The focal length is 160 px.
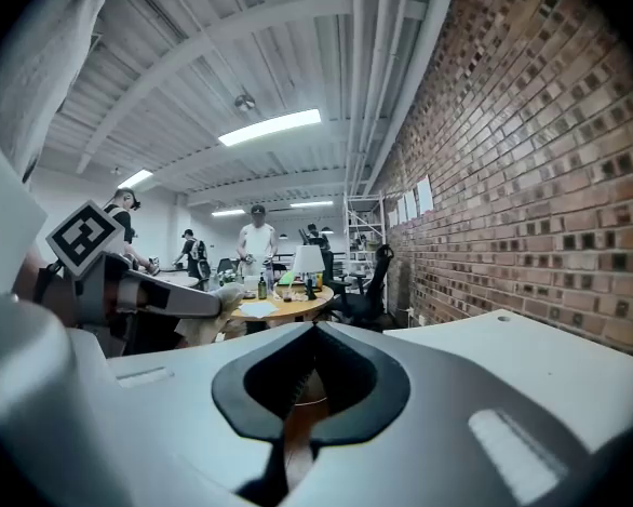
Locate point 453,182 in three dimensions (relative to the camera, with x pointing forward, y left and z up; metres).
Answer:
(0.809, -0.889, 0.447)

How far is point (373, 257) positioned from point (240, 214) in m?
3.651

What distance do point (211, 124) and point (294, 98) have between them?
4.496ft

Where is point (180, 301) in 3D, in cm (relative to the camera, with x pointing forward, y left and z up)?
(13.1, 13.3, -4.9)

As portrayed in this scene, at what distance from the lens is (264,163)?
3169mm

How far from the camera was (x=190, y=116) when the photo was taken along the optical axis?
1515 millimetres

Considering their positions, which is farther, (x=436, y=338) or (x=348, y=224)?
(x=348, y=224)

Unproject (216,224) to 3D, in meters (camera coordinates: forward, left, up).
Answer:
(4.171, 2.868, 0.805)

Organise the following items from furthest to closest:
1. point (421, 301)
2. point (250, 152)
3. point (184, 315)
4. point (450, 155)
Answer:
point (250, 152)
point (421, 301)
point (450, 155)
point (184, 315)

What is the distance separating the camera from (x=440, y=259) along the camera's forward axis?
3.461ft

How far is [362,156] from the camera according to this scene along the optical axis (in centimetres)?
236.2

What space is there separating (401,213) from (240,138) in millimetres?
2117

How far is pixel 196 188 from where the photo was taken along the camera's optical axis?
385.4cm

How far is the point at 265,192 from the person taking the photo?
385.9 centimetres

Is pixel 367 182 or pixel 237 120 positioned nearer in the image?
pixel 237 120

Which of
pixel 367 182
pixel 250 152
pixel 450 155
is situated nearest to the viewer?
pixel 450 155

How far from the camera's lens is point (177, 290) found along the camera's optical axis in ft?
0.429

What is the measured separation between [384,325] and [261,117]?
3389mm

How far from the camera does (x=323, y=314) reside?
236.9 centimetres

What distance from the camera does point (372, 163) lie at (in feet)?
10.315

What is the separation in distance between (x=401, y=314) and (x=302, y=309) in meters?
1.546

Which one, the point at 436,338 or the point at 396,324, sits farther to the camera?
the point at 396,324

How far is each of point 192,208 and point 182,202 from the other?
370 millimetres
